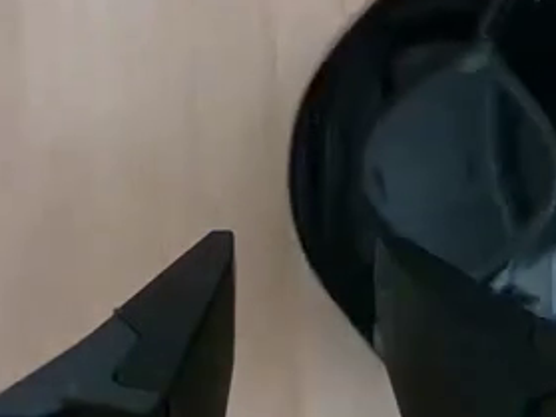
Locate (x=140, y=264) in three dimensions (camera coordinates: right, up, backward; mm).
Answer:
(-30, -12, -143)

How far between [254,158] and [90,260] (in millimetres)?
43

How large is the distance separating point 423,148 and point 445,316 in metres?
0.06

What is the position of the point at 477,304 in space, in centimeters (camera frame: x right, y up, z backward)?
(2.4, -1.2, -8.0)

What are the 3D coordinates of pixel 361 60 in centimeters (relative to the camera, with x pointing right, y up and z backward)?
(1.8, 3.1, -13.6)

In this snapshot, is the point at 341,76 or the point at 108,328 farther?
the point at 341,76

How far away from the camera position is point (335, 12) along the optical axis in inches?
6.02

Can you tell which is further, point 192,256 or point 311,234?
point 311,234

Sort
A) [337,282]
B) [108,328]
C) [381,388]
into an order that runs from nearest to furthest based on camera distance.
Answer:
1. [108,328]
2. [337,282]
3. [381,388]

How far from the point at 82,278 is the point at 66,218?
0.01m

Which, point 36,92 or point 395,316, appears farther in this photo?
point 36,92

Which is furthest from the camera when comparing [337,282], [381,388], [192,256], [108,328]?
[381,388]

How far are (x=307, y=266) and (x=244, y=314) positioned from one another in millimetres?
18

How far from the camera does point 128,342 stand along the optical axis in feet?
0.22

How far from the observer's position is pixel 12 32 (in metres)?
0.14

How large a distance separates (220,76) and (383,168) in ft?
0.14

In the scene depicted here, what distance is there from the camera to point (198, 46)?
0.477 ft

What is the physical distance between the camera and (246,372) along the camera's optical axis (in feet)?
0.49

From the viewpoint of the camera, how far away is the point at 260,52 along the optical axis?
0.15m

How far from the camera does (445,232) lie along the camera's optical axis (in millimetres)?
135

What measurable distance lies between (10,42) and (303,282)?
0.277ft

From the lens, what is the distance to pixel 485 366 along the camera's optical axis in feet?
0.23

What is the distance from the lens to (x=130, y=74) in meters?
0.14
